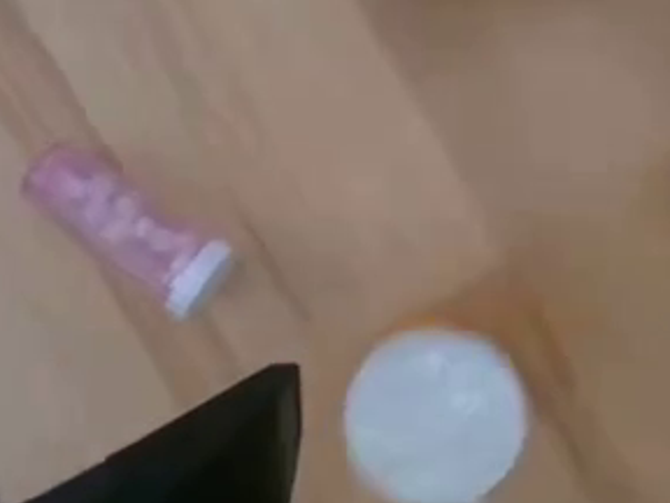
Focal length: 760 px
distance from the white-capped bottle at (438,418) to the pink bottle at (126,231)? Say it as you would aloud. eleven centimetres
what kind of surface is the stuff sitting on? It's a light brown wood-grain surface.
In this image, which is closer: the white-capped bottle at (438,418) or the pink bottle at (126,231)? the white-capped bottle
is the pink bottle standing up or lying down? lying on its side
what depth is pixel (599,292) at
Say it as you would aloud. twenty-four centimetres
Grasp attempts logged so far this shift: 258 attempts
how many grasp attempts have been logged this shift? 258 attempts
Could you work out the distance between pixel (215,338) and pixel (615,387)? Say it as you would aloud. fourteen centimetres
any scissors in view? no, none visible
